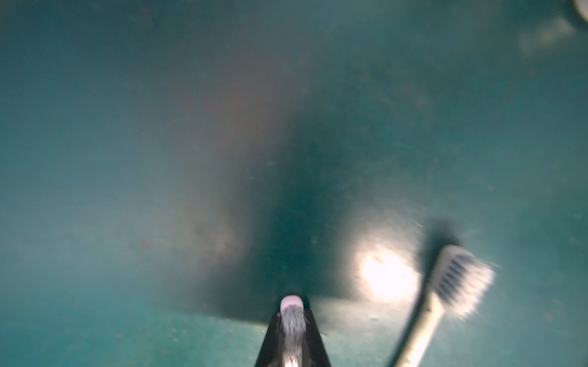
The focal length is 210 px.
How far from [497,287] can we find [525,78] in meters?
0.07

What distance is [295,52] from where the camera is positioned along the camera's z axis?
65 mm

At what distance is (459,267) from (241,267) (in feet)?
0.28

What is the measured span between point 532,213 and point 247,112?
0.11 meters

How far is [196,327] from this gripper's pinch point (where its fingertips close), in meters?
0.05

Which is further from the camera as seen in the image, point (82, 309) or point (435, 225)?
point (82, 309)

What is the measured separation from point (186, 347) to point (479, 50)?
0.537ft

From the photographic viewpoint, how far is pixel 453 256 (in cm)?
7.8

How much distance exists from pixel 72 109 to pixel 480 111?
0.14 metres

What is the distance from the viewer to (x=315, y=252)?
0.09 metres

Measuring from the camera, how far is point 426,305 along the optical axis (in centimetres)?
8.7

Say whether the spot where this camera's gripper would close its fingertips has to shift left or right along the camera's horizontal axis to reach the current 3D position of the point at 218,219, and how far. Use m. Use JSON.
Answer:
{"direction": "left", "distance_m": 0.029}

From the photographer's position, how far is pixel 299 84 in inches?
2.67

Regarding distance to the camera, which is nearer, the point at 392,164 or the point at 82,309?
the point at 392,164

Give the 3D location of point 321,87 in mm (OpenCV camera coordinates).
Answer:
(11, -35, 68)

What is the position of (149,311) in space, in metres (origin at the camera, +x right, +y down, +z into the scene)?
(-0.069, 0.051, 0.101)

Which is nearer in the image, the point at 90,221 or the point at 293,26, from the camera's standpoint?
the point at 293,26

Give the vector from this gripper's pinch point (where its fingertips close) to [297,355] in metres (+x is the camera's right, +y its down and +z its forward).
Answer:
(0.003, 0.007, -0.014)

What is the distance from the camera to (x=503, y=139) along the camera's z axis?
6.8cm

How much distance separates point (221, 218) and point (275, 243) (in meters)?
0.02

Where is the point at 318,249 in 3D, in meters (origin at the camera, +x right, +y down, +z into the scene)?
(0.012, 0.019, 0.084)

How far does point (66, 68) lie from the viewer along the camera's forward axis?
0.07m

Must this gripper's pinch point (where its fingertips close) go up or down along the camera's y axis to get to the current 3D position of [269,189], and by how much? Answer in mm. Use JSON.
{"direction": "up", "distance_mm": 54}

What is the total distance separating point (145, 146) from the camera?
7.8cm

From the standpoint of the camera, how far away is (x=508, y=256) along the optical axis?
79 millimetres
